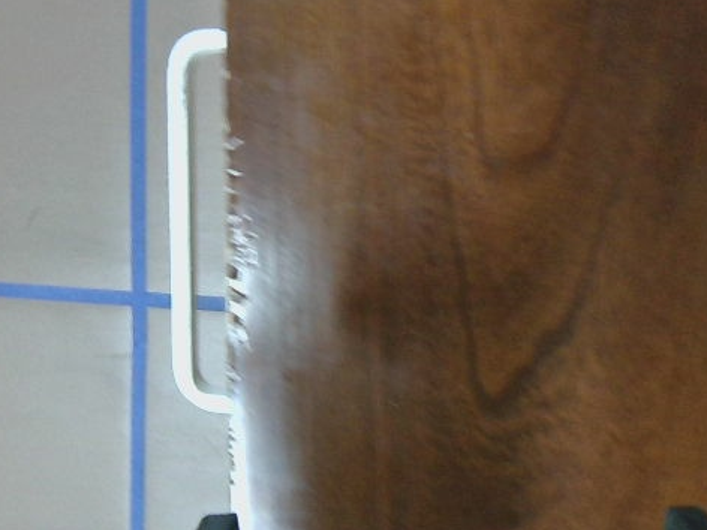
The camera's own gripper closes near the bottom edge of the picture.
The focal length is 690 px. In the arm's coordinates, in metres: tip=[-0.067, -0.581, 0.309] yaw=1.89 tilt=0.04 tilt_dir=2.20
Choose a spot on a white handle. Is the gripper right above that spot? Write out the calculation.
White handle: pixel (187, 378)
Going straight down, the gripper lands at: (418, 399)
Error right in the image ~ -0.147 m
Error up in the image ~ -0.042 m (measured parallel to the ground, though from here the point appears above the landing spot)
Image right, in the arm's axes = (cos(yaw), sin(yaw)) = (cos(1.89), sin(1.89)) = (-0.314, 0.949)
Image up, in the arm's axes = (-sin(yaw), cos(yaw)) = (-0.949, -0.314)
Move = error right * image right + error up * image up = -0.147 * (-0.314, 0.949) + (-0.042) * (-0.949, -0.314) = (0.086, -0.126) m
Target = tip + move = (-0.067, -0.581) + (0.086, -0.126) = (0.019, -0.707) m
Length of the move = sqrt(0.086**2 + (-0.126)**2) = 0.153 m
Lined up (within 0.02 m)? 0.153 >= 0.02, so no
